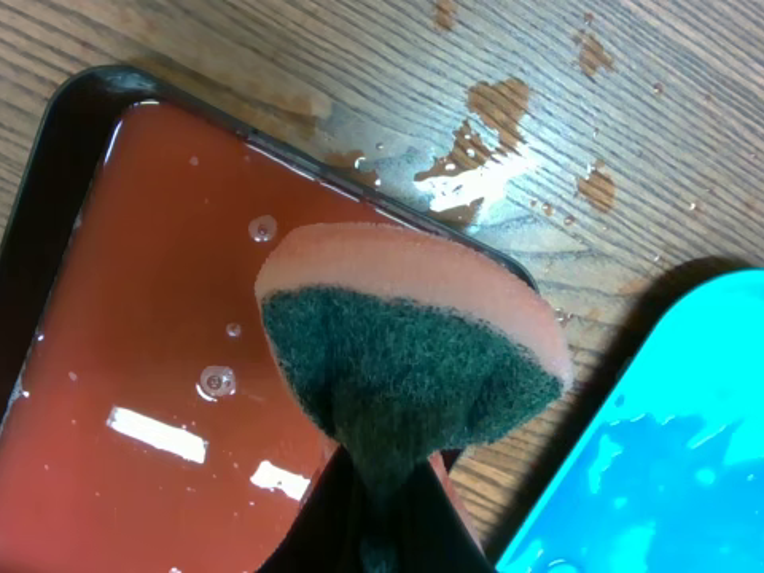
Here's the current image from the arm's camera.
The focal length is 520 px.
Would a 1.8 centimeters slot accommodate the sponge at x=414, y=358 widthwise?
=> no
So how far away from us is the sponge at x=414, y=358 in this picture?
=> 7.5 centimeters
